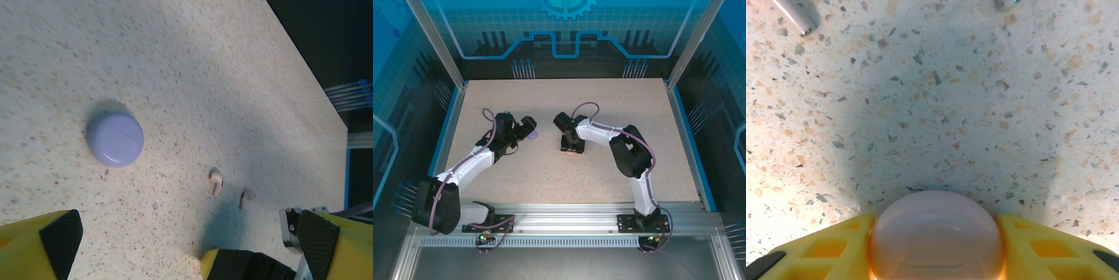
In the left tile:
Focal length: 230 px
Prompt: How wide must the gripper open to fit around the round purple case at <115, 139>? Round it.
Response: The round purple case at <115, 139> is approximately 2 inches in width.

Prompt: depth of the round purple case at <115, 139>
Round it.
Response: The depth of the round purple case at <115, 139> is 8 inches.

